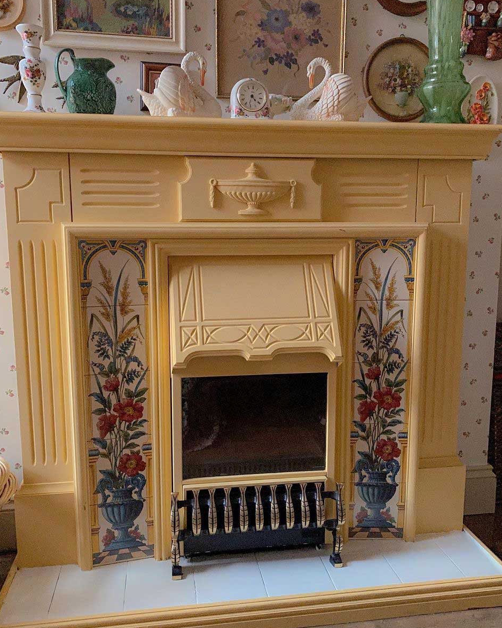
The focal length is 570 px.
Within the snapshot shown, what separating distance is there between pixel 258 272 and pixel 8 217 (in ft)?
2.74

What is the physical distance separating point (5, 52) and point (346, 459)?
6.30 ft

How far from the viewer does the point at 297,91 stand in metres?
2.22

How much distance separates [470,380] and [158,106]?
1716mm

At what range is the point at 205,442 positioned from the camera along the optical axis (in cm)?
200

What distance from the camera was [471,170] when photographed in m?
2.05

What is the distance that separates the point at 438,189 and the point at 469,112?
49cm

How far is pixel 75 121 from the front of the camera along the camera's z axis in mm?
1734

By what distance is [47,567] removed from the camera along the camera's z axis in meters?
1.98

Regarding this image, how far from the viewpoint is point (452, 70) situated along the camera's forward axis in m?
2.00

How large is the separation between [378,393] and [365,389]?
5 centimetres

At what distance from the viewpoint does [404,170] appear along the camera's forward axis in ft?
6.61

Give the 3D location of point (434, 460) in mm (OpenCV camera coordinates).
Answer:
(708, 566, 2192)

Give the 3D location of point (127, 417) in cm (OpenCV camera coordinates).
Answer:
(-43, 36, 197)

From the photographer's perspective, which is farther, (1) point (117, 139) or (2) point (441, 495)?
(2) point (441, 495)

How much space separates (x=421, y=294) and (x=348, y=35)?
1059 millimetres

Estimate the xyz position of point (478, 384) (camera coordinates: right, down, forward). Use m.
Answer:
(1.00, 0.31, 2.51)

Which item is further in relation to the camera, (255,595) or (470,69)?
(470,69)

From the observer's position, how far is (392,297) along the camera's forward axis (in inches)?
81.0

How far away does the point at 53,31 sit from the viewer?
2.03 metres
